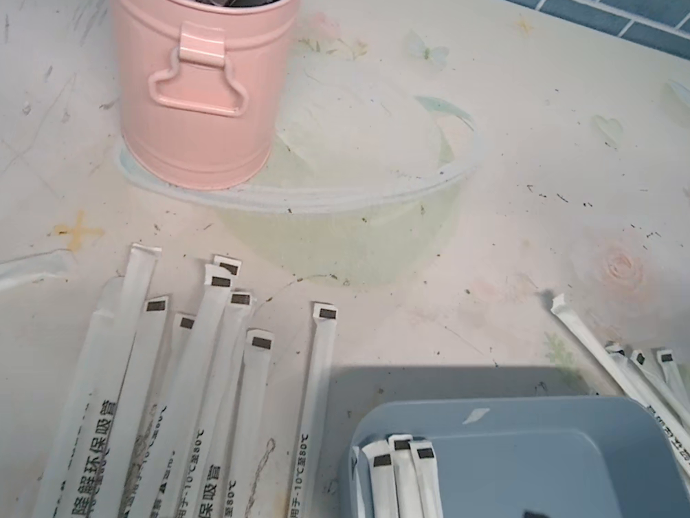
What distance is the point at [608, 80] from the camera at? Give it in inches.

19.6 in.

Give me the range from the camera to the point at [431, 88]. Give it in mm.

396 mm.

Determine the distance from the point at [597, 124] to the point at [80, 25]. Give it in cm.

44.8 cm.

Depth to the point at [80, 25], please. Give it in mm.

311 mm.

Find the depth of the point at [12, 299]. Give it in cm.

22.3 cm.

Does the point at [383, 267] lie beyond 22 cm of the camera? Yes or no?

Yes.

